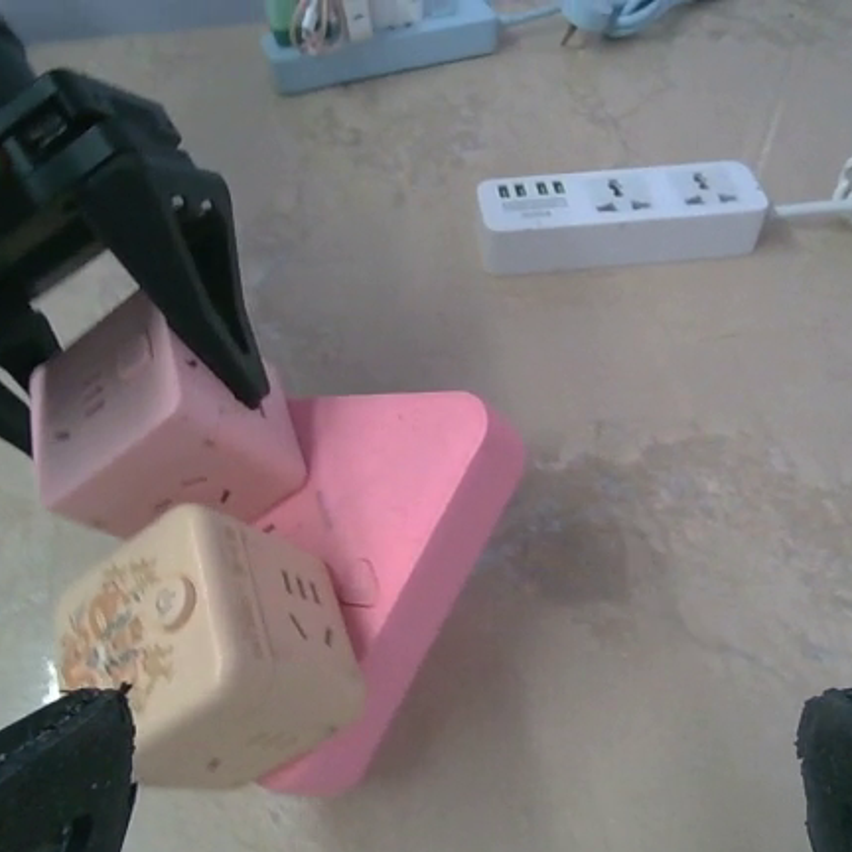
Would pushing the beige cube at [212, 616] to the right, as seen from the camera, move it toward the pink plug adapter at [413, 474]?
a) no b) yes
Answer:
b
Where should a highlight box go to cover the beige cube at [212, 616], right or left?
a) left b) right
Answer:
a
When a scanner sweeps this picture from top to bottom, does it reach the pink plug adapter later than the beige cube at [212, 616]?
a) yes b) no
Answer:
b
